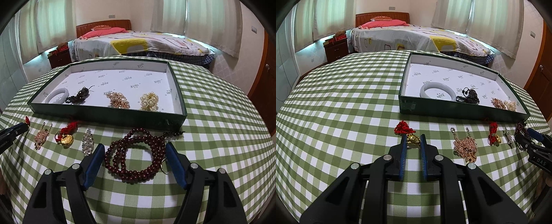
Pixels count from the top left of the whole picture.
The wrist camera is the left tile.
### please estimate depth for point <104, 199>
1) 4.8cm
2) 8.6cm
2

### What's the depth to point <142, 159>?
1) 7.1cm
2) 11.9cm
2

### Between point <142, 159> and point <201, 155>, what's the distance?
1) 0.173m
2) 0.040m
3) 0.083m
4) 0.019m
3

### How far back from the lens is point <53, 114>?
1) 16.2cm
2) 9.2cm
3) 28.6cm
1

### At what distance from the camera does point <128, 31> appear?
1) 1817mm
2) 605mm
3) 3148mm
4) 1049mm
1

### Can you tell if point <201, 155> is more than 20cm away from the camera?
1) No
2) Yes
1

